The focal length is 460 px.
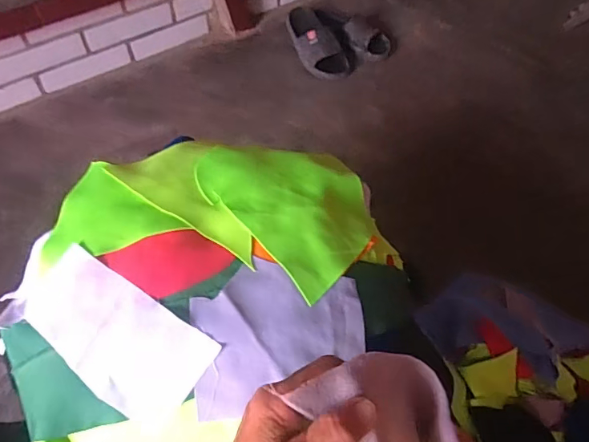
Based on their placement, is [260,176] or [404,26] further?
[404,26]

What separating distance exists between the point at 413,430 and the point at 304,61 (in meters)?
1.118

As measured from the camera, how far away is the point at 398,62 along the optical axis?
1287 millimetres

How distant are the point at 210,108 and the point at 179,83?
11.6cm

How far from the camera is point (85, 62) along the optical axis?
1.132m

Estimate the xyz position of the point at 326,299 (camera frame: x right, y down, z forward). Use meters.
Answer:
(0.027, 0.066, 0.385)

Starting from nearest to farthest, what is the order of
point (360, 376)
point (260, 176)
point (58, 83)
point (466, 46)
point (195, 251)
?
point (360, 376) < point (195, 251) < point (260, 176) < point (58, 83) < point (466, 46)

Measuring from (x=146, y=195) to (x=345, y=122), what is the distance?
807mm

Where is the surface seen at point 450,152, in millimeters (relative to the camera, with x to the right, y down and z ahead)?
(357, -157, 1057)

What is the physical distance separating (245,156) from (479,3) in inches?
53.97

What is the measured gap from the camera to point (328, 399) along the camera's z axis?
0.261 m

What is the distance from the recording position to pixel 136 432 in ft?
1.148

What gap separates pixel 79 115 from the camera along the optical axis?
3.769ft

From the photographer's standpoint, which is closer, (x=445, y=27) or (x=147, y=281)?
(x=147, y=281)

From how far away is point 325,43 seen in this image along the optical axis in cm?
125.9

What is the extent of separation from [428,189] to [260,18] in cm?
74.2

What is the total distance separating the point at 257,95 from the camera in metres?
1.224

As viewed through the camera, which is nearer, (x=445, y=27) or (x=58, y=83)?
(x=58, y=83)

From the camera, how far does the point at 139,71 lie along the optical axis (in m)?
1.216

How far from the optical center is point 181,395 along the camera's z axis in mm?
345

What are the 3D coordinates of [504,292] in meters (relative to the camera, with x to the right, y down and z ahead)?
(0.426, 0.145, 0.940)

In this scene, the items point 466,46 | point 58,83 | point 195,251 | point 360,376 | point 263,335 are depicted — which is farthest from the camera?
point 466,46

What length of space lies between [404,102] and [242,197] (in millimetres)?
832
